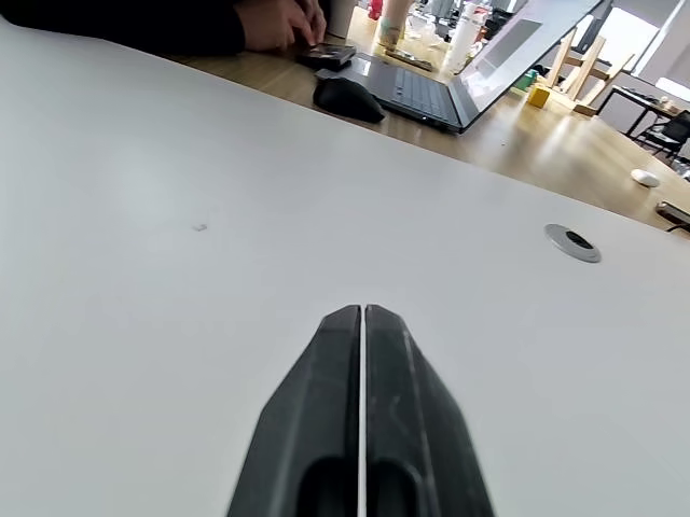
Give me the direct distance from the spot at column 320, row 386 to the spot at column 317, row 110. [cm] 40.6
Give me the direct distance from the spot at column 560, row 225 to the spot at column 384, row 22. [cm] 72.4
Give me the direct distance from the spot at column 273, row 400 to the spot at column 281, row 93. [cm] 42.8
